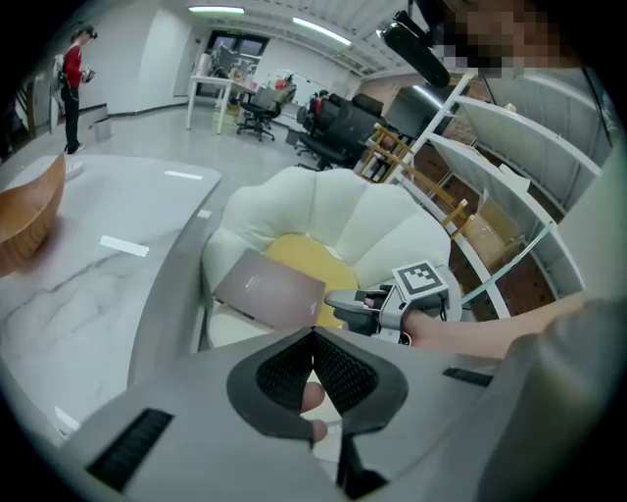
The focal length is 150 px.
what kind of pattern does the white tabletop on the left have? it has a marble-like pattern with grey veins running through it.
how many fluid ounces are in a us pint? there are 16 us fluid ounces in a us pint.
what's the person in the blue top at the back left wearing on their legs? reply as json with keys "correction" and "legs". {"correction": "the top is red, not blue", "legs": "dark pants"}
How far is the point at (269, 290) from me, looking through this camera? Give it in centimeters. 33
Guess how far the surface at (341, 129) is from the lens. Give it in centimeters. 128
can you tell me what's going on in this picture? it's a fisheye view of a bright office-like room, with a gripper in front of a petal-shaped white chair holding a flat brownish item, a hand-held gripper reaching in from the right, and a person standing in the background.
